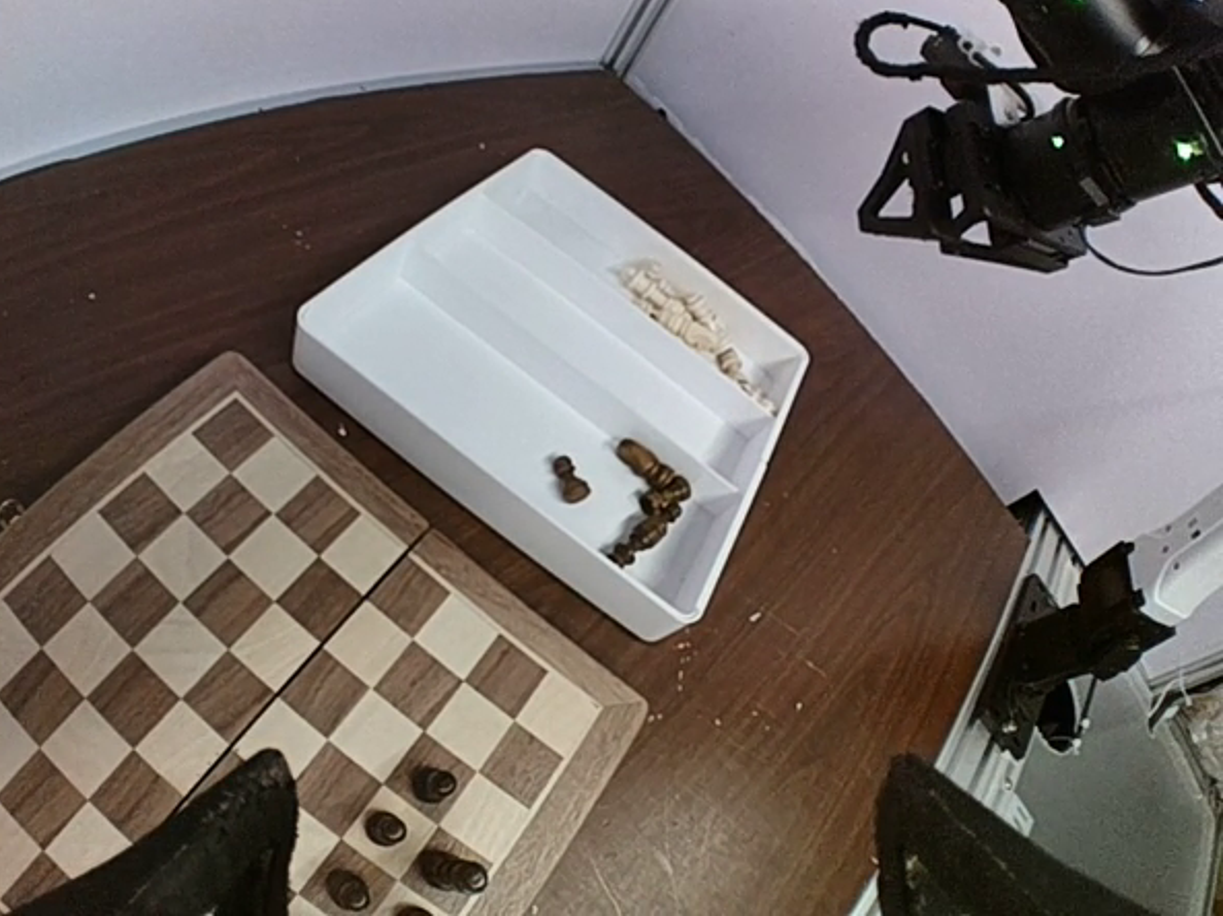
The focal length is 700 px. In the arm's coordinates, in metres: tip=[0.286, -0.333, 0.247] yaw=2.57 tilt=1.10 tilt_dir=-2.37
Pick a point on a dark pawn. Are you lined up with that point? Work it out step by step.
Dark pawn: at (446, 873)
Spot straight below the gripper: (388, 836)
Offset right in the picture ≈ 0.023 m
Offset up in the picture ≈ -0.014 m
Picture right, in the arm's axes = (cos(yaw), sin(yaw)) = (cos(2.57), sin(2.57)) = (-0.841, 0.541)
Picture up, in the arm's axes = (-sin(yaw), cos(yaw)) = (-0.541, -0.841)
Move = offset right × picture right + offset up × picture up = 0.023 × (-0.841, 0.541) + (-0.014) × (-0.541, -0.841) = (-0.012, 0.024) m
New position = tip + move = (0.286, -0.333) + (-0.012, 0.024) = (0.274, -0.309) m
Length of the move = √((-0.012)² + 0.024²) = 0.027 m
Lined up (within 0.02 m)? 0.027 ≥ 0.02, so no
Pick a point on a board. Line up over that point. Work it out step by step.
Board: at (217, 597)
Spot straight below the gripper: (388, 836)
Offset right in the picture ≈ -0.085 m
Offset up in the picture ≈ 0.090 m
Picture right, in the arm's axes = (cos(yaw), sin(yaw)) = (cos(2.57), sin(2.57)) = (-0.841, 0.541)
Picture up, in the arm's axes = (-sin(yaw), cos(yaw)) = (-0.541, -0.841)
Move = offset right × picture right + offset up × picture up = -0.085 × (-0.841, 0.541) + 0.090 × (-0.541, -0.841) = (0.023, -0.122) m
New position = tip + move = (0.286, -0.333) + (0.023, -0.122) = (0.309, -0.455) m
Length of the move = √(0.023² + (-0.122)²) = 0.124 m
Already lined up (within 0.02 m)? 0.124 ≥ 0.02, so no
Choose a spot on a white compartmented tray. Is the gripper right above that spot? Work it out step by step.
White compartmented tray: at (487, 343)
Spot straight below the gripper: (388, 836)
Offset right in the picture ≈ 0.028 m
Offset up in the picture ≈ 0.295 m
Picture right, in the arm's axes = (cos(yaw), sin(yaw)) = (cos(2.57), sin(2.57)) = (-0.841, 0.541)
Picture up, in the arm's axes = (-sin(yaw), cos(yaw)) = (-0.541, -0.841)
Move = offset right × picture right + offset up × picture up = 0.028 × (-0.841, 0.541) + 0.295 × (-0.541, -0.841) = (-0.183, -0.233) m
New position = tip + move = (0.286, -0.333) + (-0.183, -0.233) = (0.103, -0.566) m
Length of the move = √((-0.183)² + (-0.233)²) = 0.296 m
Lined up (within 0.02 m)? 0.296 ≥ 0.02, so no
